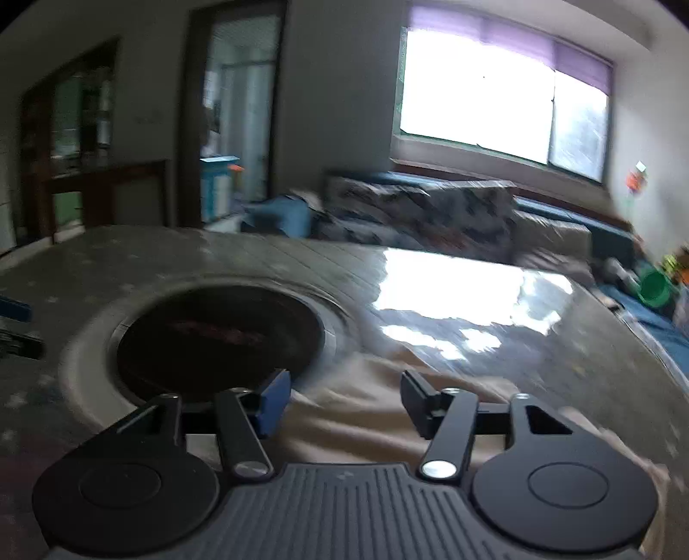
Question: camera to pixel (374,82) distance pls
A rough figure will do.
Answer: 167 centimetres

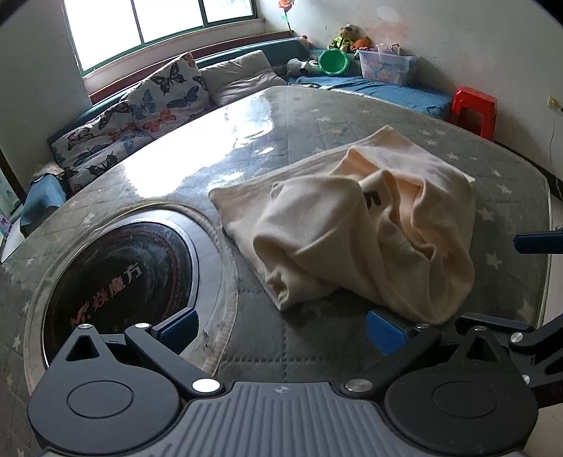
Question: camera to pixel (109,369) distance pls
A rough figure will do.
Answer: 6 centimetres

